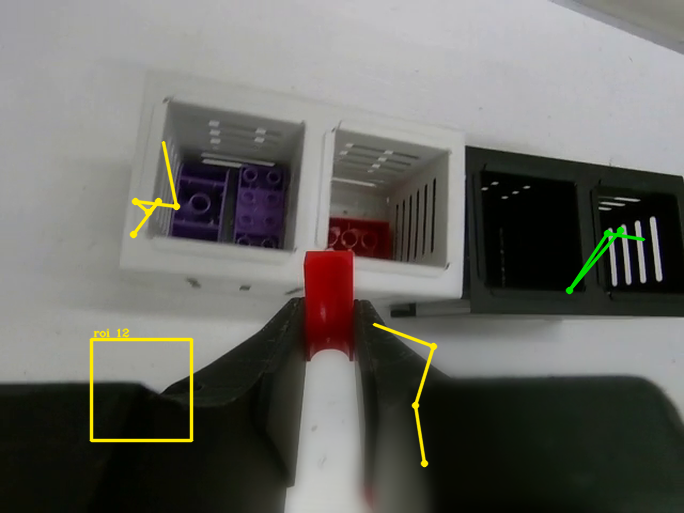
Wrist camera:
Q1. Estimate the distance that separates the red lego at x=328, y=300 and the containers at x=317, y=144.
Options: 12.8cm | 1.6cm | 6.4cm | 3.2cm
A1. 12.8cm

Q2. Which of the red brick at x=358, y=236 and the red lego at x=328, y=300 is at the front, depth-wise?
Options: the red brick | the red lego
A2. the red lego

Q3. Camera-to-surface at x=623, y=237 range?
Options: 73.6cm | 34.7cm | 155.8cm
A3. 34.7cm

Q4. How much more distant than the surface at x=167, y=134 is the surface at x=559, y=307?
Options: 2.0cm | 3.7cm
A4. 3.7cm

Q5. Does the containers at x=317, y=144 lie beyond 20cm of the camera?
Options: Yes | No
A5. Yes

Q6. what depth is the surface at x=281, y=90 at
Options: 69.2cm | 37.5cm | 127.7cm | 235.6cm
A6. 37.5cm

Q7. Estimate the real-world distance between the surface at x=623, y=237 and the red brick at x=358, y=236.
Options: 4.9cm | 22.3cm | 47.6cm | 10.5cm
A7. 22.3cm

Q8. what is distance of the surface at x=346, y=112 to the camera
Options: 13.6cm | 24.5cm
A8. 24.5cm

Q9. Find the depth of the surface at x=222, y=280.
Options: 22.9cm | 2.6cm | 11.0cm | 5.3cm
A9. 22.9cm

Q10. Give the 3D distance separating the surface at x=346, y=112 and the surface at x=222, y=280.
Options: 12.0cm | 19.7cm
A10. 12.0cm

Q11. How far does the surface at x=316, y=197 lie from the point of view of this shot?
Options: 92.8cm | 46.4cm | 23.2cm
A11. 23.2cm

